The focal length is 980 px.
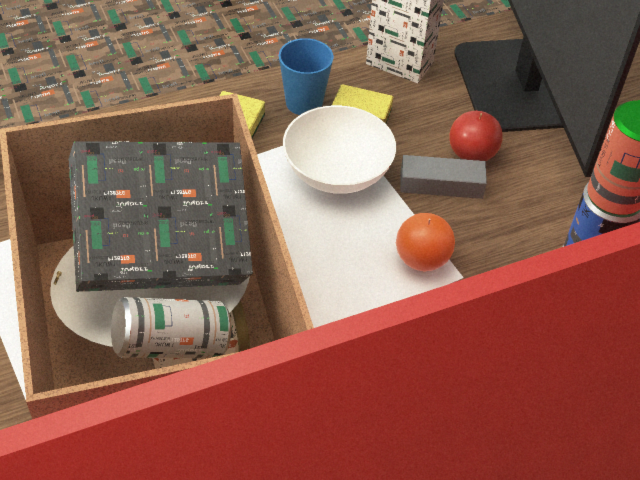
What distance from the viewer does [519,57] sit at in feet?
5.363

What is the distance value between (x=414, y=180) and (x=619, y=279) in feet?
2.091

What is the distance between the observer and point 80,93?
8.293 feet

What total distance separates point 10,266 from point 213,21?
153.3cm

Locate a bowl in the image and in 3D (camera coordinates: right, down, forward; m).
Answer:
[339, 148], at (0.030, -0.142, 1.525)

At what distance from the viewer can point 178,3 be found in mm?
2787

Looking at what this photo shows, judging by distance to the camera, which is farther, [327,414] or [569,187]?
[569,187]

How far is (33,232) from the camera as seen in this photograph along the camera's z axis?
135.6 cm

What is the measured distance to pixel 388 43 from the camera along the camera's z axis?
1614 millimetres

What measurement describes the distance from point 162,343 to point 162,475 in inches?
12.35

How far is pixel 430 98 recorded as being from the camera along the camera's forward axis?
5.317 ft

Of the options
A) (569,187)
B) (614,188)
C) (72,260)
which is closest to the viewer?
(614,188)

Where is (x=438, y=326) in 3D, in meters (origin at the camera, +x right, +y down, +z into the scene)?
(0.093, 0.068, 0.775)

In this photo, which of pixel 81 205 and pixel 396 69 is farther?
pixel 396 69

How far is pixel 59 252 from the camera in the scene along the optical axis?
137.3cm

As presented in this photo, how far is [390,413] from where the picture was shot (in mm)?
855

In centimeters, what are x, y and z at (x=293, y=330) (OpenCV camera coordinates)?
(-3.0, 10.4, 113.2)

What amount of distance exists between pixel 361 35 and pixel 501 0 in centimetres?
45.2

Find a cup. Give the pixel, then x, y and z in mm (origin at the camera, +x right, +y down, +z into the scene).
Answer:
(305, 85), at (-22, -239, 1521)
